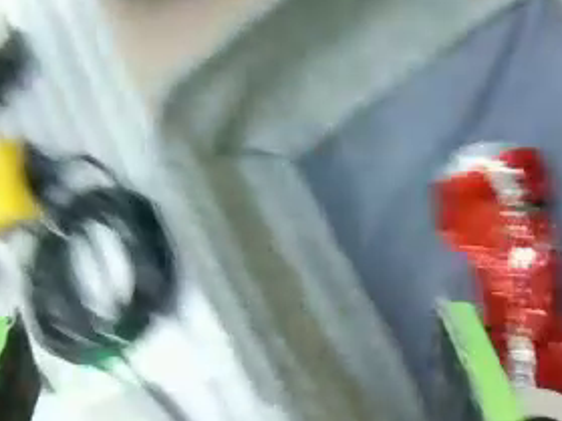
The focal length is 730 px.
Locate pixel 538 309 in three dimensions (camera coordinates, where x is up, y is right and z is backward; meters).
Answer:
(-0.043, 0.109, -0.296)

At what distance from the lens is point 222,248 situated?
335 mm

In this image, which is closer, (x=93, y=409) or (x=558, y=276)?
(x=558, y=276)

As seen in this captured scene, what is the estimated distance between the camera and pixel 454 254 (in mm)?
354

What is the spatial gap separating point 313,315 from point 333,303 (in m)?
0.012

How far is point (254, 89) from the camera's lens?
14.53 inches

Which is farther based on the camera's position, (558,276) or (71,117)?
(71,117)

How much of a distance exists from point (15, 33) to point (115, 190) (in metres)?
0.210

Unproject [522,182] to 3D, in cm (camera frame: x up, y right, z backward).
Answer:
(1.0, 10.2, -29.6)

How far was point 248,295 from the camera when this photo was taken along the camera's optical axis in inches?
13.12

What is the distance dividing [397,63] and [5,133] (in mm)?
456

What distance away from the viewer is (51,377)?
0.620 metres

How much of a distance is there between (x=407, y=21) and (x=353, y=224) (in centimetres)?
10.7

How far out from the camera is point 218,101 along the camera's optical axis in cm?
35.6

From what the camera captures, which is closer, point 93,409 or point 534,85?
point 534,85

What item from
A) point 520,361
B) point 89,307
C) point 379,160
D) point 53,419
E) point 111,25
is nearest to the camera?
point 520,361

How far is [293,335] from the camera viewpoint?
1.151 ft

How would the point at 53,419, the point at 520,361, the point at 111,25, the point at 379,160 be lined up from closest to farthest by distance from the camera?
the point at 520,361
the point at 379,160
the point at 111,25
the point at 53,419

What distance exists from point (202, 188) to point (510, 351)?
15.8 cm

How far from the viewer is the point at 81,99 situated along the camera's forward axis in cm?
63.3

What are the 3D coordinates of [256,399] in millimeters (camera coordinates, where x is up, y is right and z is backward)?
(-149, -17, -563)

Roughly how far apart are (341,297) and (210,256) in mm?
80

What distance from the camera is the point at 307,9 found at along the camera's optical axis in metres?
0.335
